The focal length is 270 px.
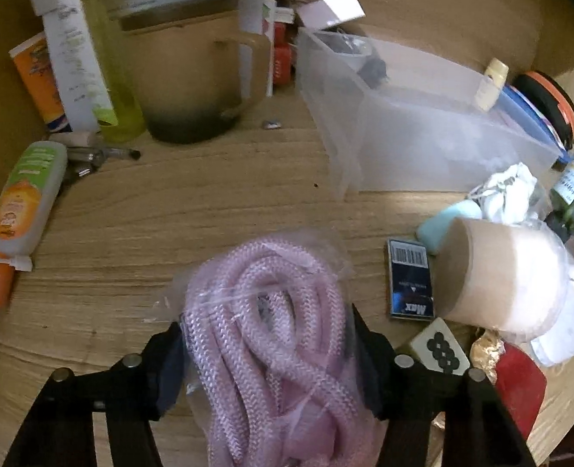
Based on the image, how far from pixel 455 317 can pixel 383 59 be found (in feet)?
0.851

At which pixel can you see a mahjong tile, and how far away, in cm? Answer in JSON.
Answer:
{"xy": [438, 347], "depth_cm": 10.2}

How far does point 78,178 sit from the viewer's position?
170 millimetres

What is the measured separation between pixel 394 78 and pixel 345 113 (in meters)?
0.179

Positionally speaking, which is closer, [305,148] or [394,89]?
[305,148]

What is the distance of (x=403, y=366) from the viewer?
2.88 inches

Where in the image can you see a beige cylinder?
(501, 282)

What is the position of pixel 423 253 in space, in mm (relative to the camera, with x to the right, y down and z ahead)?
(82, 11, 143)

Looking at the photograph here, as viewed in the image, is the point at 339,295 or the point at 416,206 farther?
the point at 416,206

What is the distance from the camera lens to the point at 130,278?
5.04 inches

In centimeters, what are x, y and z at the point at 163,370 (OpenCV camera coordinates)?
(-4.0, 4.4, 7.1)

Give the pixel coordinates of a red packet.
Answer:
(520, 381)

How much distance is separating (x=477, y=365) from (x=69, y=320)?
0.753ft

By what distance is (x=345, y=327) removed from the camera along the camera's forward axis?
0.333ft

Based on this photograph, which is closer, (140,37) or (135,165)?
(140,37)

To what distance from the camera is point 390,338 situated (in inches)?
4.75

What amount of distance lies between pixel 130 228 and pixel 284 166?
0.114m

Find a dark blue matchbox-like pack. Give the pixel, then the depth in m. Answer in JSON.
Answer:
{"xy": [410, 280], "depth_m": 0.132}

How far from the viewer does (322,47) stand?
153 millimetres

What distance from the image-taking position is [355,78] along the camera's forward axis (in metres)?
0.118

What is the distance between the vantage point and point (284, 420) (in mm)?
76
